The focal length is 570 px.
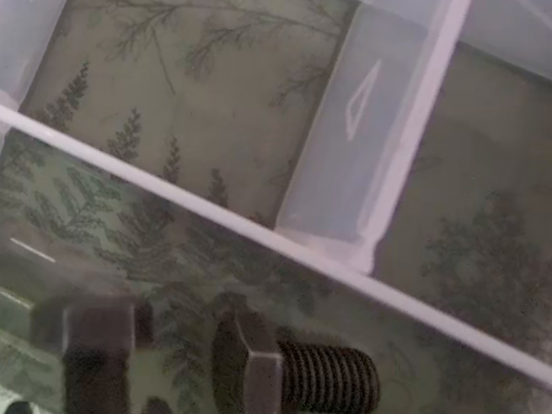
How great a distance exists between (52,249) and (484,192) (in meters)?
0.109

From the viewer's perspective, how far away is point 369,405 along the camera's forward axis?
146mm

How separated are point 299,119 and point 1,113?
0.087 metres

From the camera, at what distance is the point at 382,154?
10.5 cm

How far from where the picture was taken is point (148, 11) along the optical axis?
0.479 ft

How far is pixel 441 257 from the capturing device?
16.5cm

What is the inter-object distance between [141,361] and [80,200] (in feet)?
0.134

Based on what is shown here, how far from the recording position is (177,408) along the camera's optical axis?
150 mm

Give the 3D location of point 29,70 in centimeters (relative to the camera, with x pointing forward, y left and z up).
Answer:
(12.7, 5.9, 3.1)

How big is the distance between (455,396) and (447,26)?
95 mm

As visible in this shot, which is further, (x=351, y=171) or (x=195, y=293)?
(x=195, y=293)

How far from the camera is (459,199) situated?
6.54 inches

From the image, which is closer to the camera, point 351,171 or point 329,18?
point 351,171

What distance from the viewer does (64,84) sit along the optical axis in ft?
0.462

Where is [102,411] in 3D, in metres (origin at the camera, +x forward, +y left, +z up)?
(0.086, 0.026, -0.028)

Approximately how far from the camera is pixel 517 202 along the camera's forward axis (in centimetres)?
16.9
